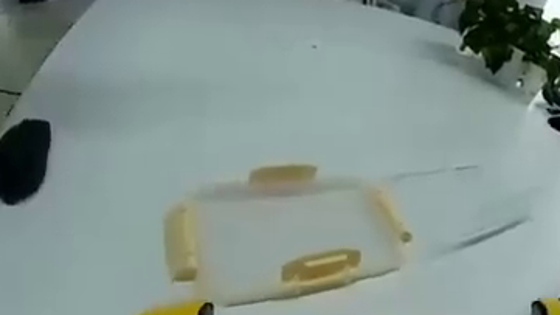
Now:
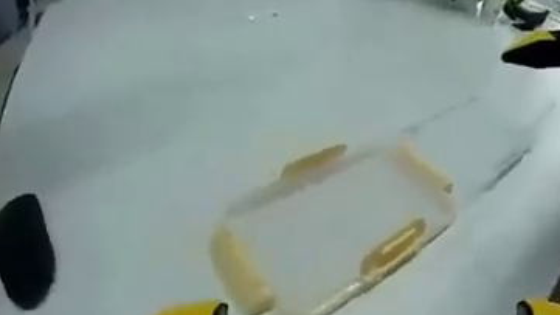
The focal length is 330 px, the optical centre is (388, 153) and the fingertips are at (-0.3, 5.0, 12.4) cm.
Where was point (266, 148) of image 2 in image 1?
[253, 152]
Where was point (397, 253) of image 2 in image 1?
[323, 273]
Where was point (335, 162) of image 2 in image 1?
[306, 183]
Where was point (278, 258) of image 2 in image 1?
[218, 243]
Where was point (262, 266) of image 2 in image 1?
[200, 244]
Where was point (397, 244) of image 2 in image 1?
[324, 264]
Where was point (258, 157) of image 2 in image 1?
[244, 158]
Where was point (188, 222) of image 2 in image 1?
[159, 191]
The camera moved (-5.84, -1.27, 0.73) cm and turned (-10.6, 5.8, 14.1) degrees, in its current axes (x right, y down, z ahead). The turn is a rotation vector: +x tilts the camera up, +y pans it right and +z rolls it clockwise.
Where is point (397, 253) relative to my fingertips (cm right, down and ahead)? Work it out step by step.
Same point in image 1: (323, 273)
Lens distortion: small
Corrected for the turn = (323, 273) rotated by (10.6, -5.8, -14.1) degrees = (315, 225)
Disparity in x = 315 − 397 = -82 px
Pixels from centre = 315 − 388 = -73 px
Depth = (focal length × move right − pixels from centre × move ahead) ÷ disparity = (330 × (-5.84) − (-73) × 0.73) ÷ (-82) = (-1927.2 − (-53.29)) ÷ (-82) = -1873.91 ÷ (-82) = 22.9 cm
Right of the camera ≈ 0.7 cm
Down from the camera ≈ 7.2 cm
From the fingertips = (right, down, depth) − fingertips = (0.7, 7.2, 22.9) − (-0.3, 5.0, 12.4) = (1.0, 2.2, 10.5) cm
Between the fingers? no
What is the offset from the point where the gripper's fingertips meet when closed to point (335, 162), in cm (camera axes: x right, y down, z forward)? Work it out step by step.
Same point in image 1: (306, 183)
Lens distortion: small
Corrected for the turn = (306, 183) rotated by (10.6, -5.8, -14.1) degrees = (273, 146)
Disparity in x = 273 − 335 = -62 px
Pixels from centre = 273 − 388 = -115 px
Depth = (focal length × move right − pixels from centre × move ahead) ÷ disparity = (330 × (-5.84) − (-115) × 0.73) ÷ (-62) = (-1927.2 − (-83.95)) ÷ (-62) = -1843.25 ÷ (-62) = 29.7 cm
Right of the camera = (x − centre x) × depth ÷ focal length = (335 − 388) × 29.7 ÷ 330 = -4.8 cm
Down from the camera = (y − centre y) × depth ÷ focal length = (162 − 153) × 29.7 ÷ 330 = 0.8 cm
From the fingertips = (right, down, depth) − fingertips = (-4.8, 0.8, 29.7) − (-0.3, 5.0, 12.4) = (-4.5, -4.2, 17.3) cm
Between the fingers? no
